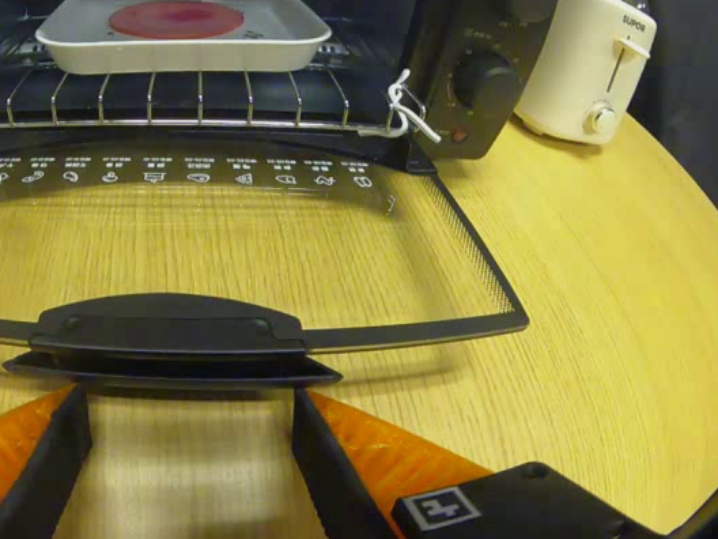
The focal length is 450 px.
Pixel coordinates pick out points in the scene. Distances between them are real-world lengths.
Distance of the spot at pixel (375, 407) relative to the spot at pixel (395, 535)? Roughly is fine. around 10 cm
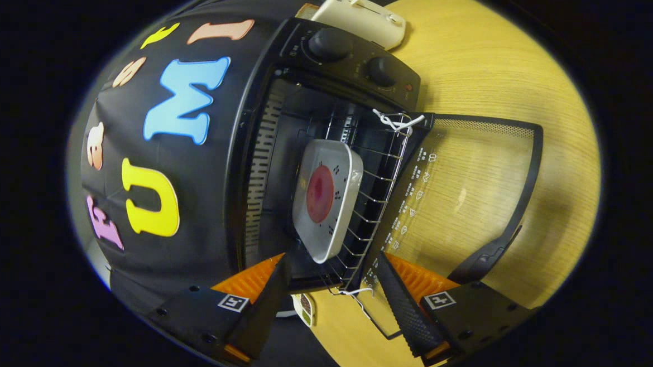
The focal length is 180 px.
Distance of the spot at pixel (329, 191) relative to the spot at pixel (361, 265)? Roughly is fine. around 11 cm
